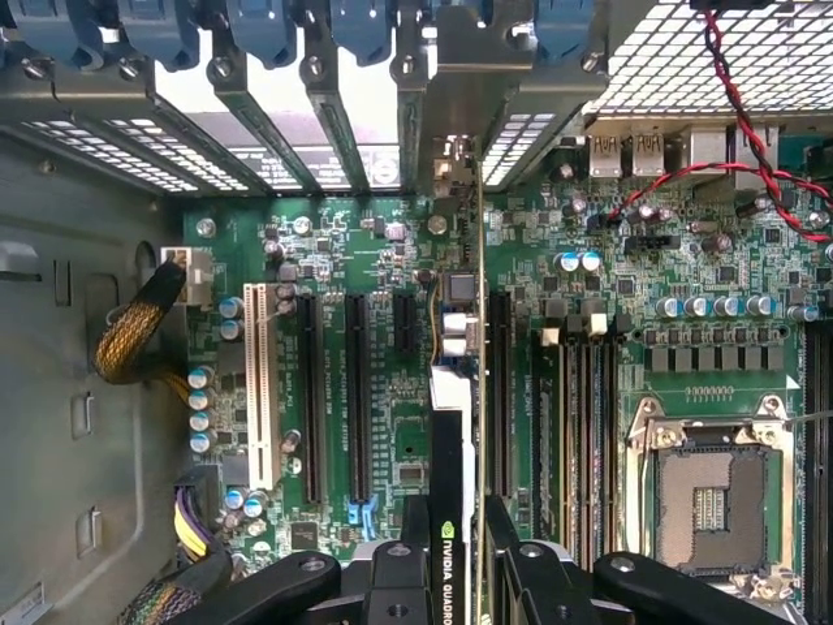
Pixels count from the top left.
the empty CPU socket at pixel (708,503) measured width ... 0.050 meters
farther one between the blue retainers at pixel (260,27) and the empty CPU socket at pixel (708,503) ... the empty CPU socket
the motherboard at pixel (651,261) distance to camera ... 0.226 meters
3D dist the blue retainers at pixel (260,27) to the empty CPU socket at pixel (708,503) ... 0.250 meters
